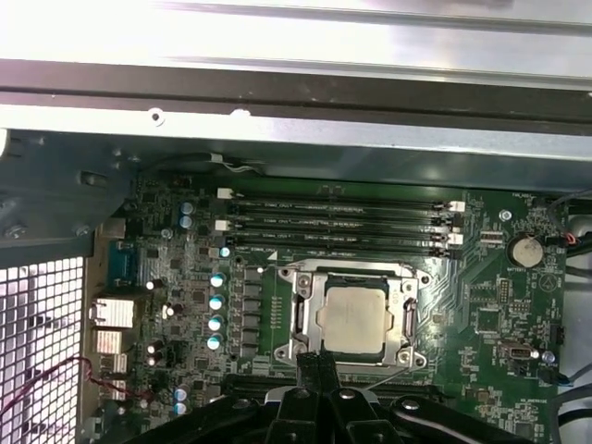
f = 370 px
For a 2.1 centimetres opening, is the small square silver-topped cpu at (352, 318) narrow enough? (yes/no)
no
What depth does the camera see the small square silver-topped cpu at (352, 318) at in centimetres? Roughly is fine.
approx. 24 centimetres
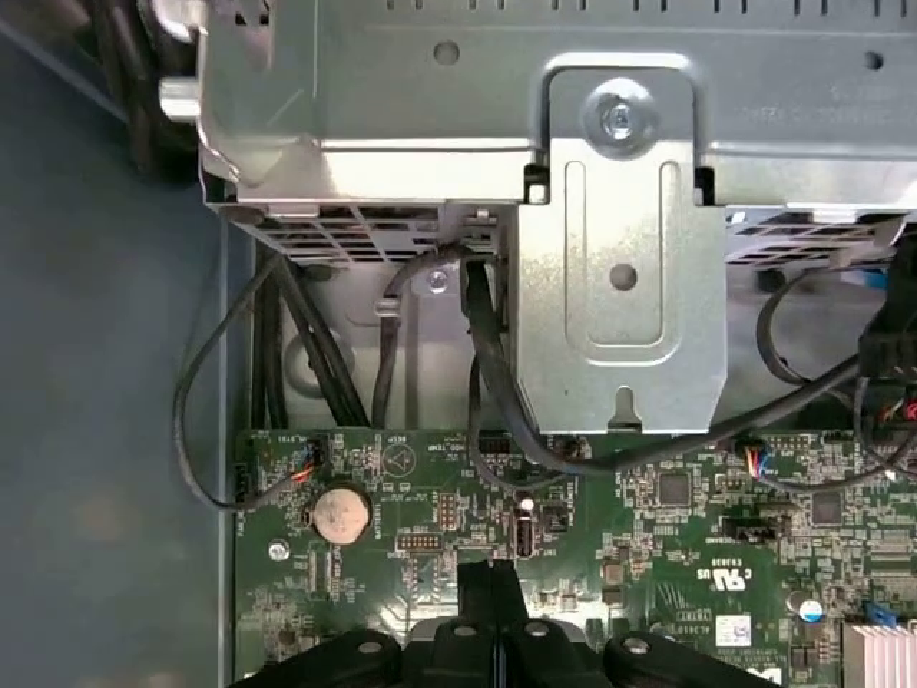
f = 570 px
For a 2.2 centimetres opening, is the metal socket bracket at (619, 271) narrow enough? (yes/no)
no
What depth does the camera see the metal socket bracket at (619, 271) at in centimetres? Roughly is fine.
approx. 13 centimetres
